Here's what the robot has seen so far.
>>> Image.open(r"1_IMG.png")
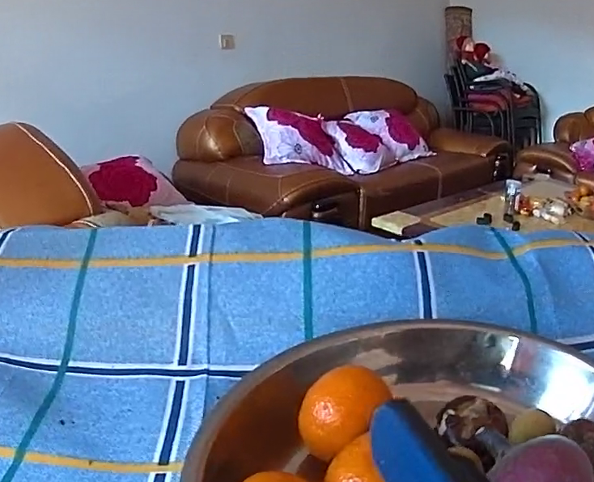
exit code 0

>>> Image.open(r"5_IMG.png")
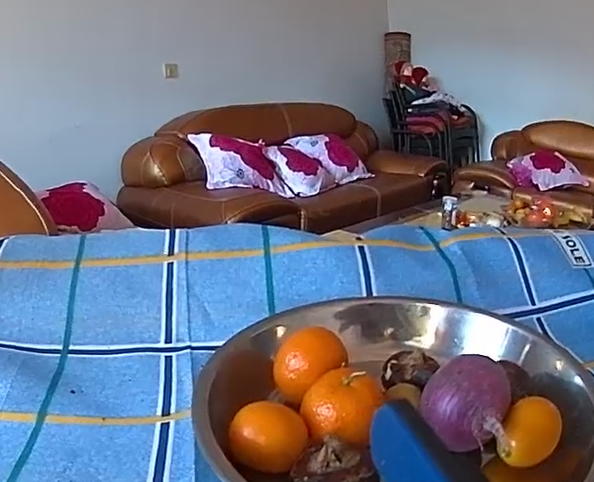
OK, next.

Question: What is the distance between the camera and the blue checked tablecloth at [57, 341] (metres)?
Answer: 0.3 m

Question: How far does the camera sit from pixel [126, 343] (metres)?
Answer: 0.3 m

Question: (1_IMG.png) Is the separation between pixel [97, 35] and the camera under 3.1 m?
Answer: yes

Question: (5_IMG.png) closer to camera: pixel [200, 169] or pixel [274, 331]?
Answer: pixel [274, 331]

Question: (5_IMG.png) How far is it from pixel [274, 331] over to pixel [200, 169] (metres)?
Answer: 2.3 m

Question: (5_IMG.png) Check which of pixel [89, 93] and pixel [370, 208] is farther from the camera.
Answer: pixel [370, 208]

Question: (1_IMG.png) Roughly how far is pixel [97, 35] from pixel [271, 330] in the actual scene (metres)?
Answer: 2.4 m

